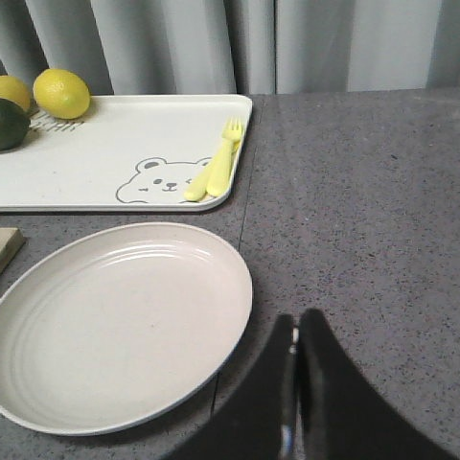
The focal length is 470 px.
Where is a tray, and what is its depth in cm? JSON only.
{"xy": [102, 160], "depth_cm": 57.3}
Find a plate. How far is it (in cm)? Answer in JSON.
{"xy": [127, 318], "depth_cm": 38.2}
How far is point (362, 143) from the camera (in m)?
0.586
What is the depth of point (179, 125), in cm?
63.6
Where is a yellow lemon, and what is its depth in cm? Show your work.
Position in the image: (61, 93)
Edge pixels: (61, 69), (61, 118)
Size in the image = 118 - 69 = 49 px
True size ~ 6.5 cm
Distance from the camera = focal length * true size / size in the image = 470 * 6.5 / 49 = 62.3 cm
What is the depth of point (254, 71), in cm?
69.7
